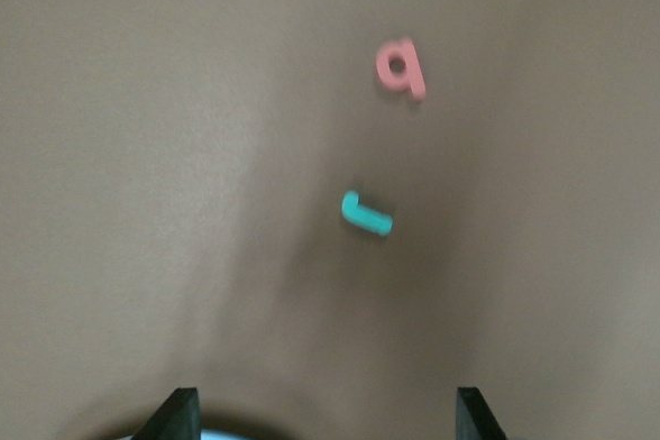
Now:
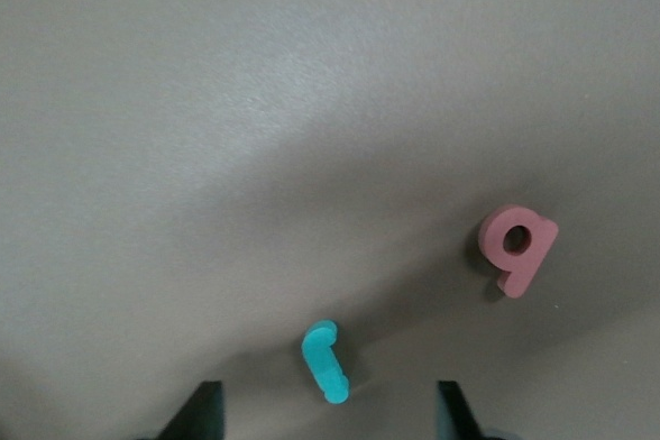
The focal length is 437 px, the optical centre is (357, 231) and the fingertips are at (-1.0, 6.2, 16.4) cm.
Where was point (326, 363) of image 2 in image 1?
[365, 214]
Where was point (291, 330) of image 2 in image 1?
[332, 214]
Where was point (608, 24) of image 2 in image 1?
out of view
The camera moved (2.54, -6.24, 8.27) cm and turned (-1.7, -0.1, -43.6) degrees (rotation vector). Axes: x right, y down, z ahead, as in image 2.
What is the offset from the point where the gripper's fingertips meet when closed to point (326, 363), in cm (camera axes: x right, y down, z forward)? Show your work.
Same point in image 1: (365, 214)
Lens distortion: small
Corrected for the turn = (365, 214) rotated by (1.7, 0.1, 43.6) degrees = (380, 213)
Shift in y = 213 - 363 = -150 px
Pixels from centre = 213 - 231 = -18 px
Depth = (focal length * move down - pixels from centre * move ahead) / shift = (437 * (-6.24) - (-18) * 8.27) / (-150) = (-2726.88 - (-148.86)) / (-150) = -2578.02 / (-150) = 17.2 cm
Right of the camera = (x - centre x) * depth / focal length = (326 - 357) * 17.2 / 437 = -1.2 cm
Down from the camera = (y - centre y) * depth / focal length = (363 - 231) * 17.2 / 437 = 5.2 cm
Offset = (right, down, depth) - fingertips = (-1.2, 5.2, 17.2) - (-1.0, 6.2, 16.4) = (-0.2, -1.0, 0.8) cm
Between the fingers? maybe
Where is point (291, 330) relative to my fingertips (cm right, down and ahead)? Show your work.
Same point in image 1: (332, 214)
Lens distortion: small
Corrected for the turn = (332, 214) rotated by (1.7, 0.1, 43.6) degrees = (356, 190)
Shift in y = 190 - 330 = -140 px
Pixels from centre = 190 - 231 = -41 px
Depth = (focal length * move down - pixels from centre * move ahead) / shift = (437 * (-6.24) - (-41) * 8.27) / (-140) = (-2726.88 - (-339.07)) / (-140) = -2387.81 / (-140) = 17.1 cm
Right of the camera = (x - centre x) * depth / focal length = (291 - 357) * 17.1 / 437 = -2.6 cm
Down from the camera = (y - centre y) * depth / focal length = (330 - 231) * 17.1 / 437 = 3.9 cm
Offset = (right, down, depth) - fingertips = (-2.6, 3.9, 17.1) - (-1.0, 6.2, 16.4) = (-1.6, -2.3, 0.7) cm
Between the fingers? no
